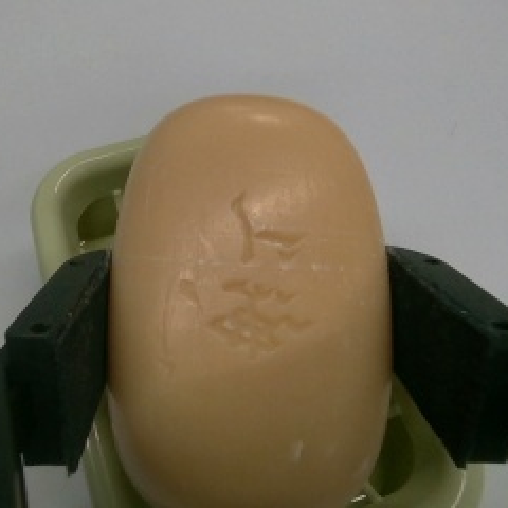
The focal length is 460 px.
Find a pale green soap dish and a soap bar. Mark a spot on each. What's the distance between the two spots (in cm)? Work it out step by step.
Pale green soap dish: at (418, 479), depth ≈ 10.3 cm
Soap bar: at (248, 320), depth ≈ 7.6 cm
Gap across the image ≈ 5.8 cm
Depth gap = 10.3 - 7.6 = 2.7 cm
Total distance = sqrt(gap across the image^2 + depth gap^2) = sqrt(5.8^2 + 2.7^2) = 6.4 cm
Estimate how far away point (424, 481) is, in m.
0.102
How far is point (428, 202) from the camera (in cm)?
16.6
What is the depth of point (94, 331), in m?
0.079
